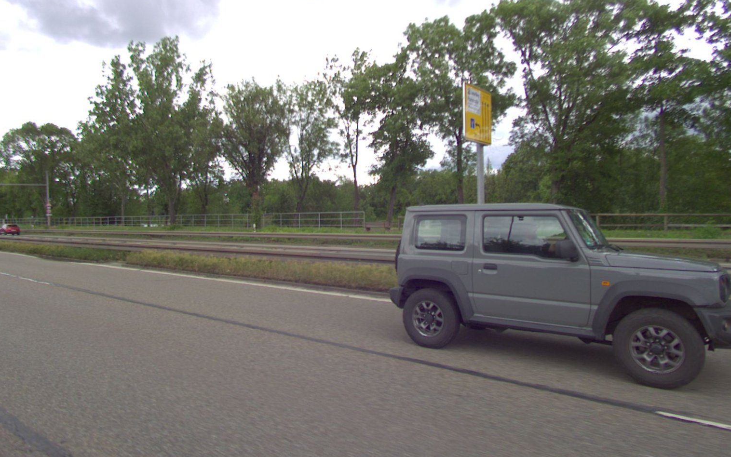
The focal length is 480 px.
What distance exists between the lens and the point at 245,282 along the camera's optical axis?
1238cm

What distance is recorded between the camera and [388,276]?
20.2 ft

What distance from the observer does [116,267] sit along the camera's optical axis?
56.4 ft

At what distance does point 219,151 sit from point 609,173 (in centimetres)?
2670

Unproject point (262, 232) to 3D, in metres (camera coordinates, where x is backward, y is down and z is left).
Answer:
(-35.04, 0.29, 7.65)

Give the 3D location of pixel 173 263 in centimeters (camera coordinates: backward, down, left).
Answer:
(-1510, 111, 620)

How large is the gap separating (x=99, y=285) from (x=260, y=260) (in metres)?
4.12

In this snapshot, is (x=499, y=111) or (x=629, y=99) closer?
(x=629, y=99)

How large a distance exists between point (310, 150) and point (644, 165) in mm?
25993

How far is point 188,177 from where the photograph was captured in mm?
42390

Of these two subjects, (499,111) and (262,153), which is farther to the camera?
(262,153)

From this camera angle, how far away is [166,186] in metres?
42.7

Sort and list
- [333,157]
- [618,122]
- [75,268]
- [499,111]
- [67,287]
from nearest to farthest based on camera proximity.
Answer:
[67,287] < [75,268] < [499,111] < [618,122] < [333,157]

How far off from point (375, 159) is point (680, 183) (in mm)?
18988

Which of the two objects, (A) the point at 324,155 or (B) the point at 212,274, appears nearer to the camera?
(B) the point at 212,274

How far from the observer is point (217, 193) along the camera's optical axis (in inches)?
1957

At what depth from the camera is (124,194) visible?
207 feet

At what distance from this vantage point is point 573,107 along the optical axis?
2716cm

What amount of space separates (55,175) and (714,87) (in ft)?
263

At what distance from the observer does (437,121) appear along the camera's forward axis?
3270 centimetres

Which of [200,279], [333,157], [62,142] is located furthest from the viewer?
[62,142]

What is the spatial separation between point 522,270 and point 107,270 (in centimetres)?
1531

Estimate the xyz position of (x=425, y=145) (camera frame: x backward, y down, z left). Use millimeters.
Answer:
(-36232, -6000, -4392)
